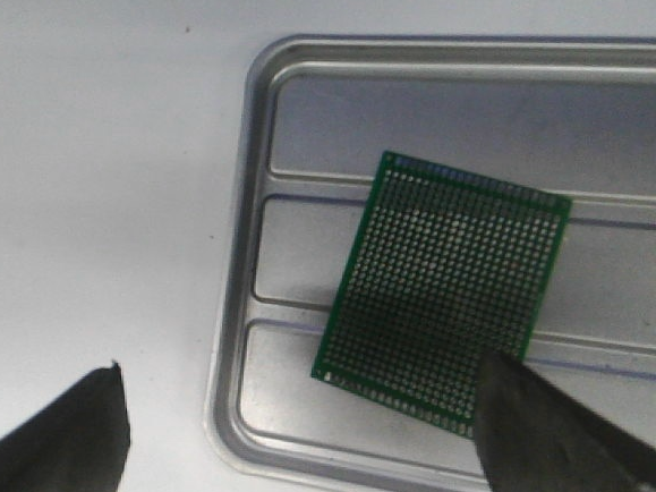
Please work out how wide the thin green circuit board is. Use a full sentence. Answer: In reality, the thin green circuit board is 6 centimetres wide.
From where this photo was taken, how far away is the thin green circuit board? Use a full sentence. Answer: From the viewpoint of this photo, the thin green circuit board is 18 centimetres away.
